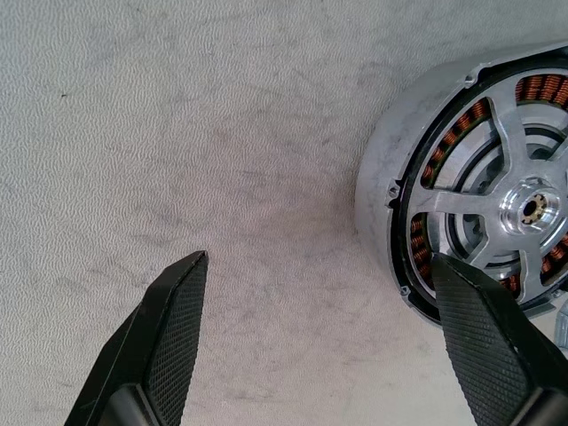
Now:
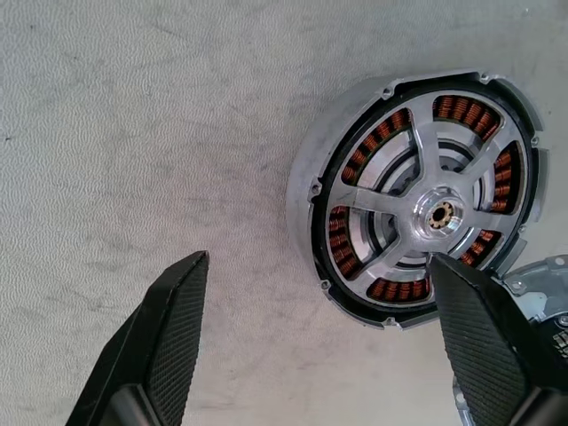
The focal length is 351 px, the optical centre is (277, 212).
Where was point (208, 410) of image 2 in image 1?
[246, 400]
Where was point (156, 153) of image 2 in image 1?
[214, 119]
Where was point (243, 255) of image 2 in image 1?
[297, 236]
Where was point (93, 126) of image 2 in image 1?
[151, 86]
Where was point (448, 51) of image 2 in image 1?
[538, 20]
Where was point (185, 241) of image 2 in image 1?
[236, 218]
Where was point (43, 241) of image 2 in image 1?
[90, 209]
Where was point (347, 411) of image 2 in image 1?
[390, 413]
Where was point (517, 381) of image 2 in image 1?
on the gripper
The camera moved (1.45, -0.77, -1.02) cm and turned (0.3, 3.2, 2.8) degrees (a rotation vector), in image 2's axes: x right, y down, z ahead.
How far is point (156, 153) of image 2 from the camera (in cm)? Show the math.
Match in image 1: (214, 119)
Lens distortion: small
Without the rotation = (214, 119) rotated by (-0.3, -3.2, -2.8) degrees = (189, 124)
Disparity in x = 189 - 156 = 33 px
Pixels from centre = 189 - 277 = -88 px
Depth = (focal length × move right - pixels from centre × move ahead) / disparity = (351 × 1.45 - (-88) × (-1.02)) / 33 = (508.95 - 89.76) / 33 = 419.19 / 33 = 12.7 cm
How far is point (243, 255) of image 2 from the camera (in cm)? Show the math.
Match in image 1: (297, 236)
Lens distortion: small
Without the rotation = (297, 236) rotated by (-0.3, -3.2, -2.8) degrees = (279, 237)
Disparity in x = 279 - 243 = 36 px
Pixels from centre = 279 - 277 = 2 px
Depth = (focal length × move right - pixels from centre × move ahead) / disparity = (351 × 1.45 - 2 × (-1.02)) / 36 = (508.95 - (-2.04)) / 36 = 510.99 / 36 = 14.2 cm
